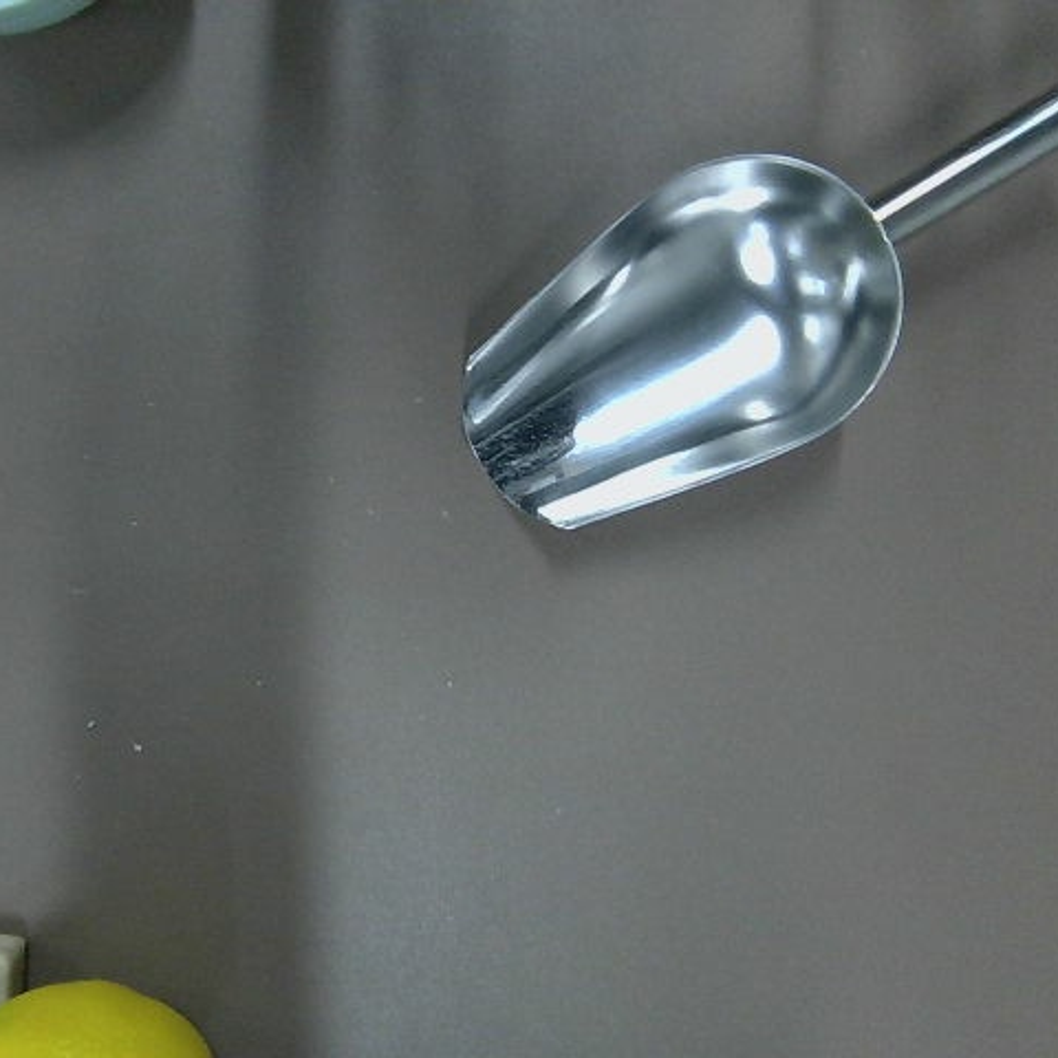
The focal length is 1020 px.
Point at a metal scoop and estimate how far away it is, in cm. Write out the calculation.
Pixel: (726, 325)
Edges: (748, 157), (854, 409)
Size in the image = √((854 - 748)² + (409 - 157)²) = 273 px
Real size ≈ 9.0 cm
Distance = focal length · real size / size in the image = 1020 · 9.0 / 273 = 33.6 cm
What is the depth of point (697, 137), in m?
0.36
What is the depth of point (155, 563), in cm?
37.3
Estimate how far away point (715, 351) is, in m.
0.34
